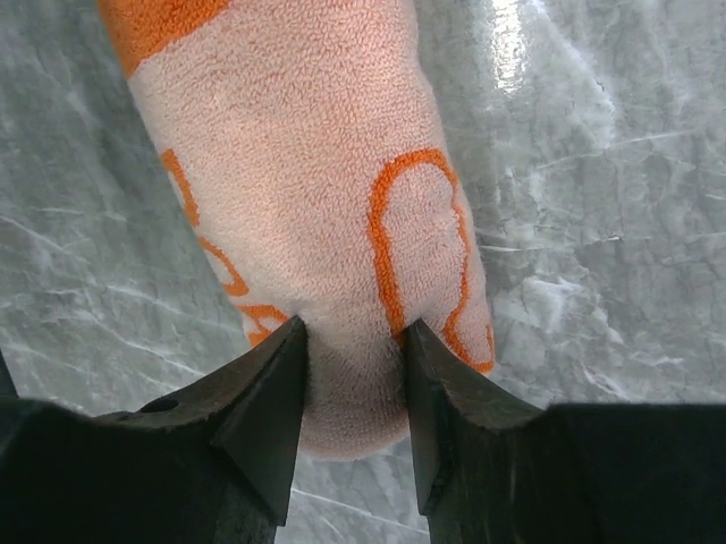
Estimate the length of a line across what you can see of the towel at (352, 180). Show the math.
True span ≈ 7.7 cm
Edge pixels: (198, 241), (445, 145)
Span in pixels = sqrt((445 - 198)^2 + (241 - 145)^2) = 265 px
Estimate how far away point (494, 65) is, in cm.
16.1
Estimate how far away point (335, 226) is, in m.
0.115
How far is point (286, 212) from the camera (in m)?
0.114
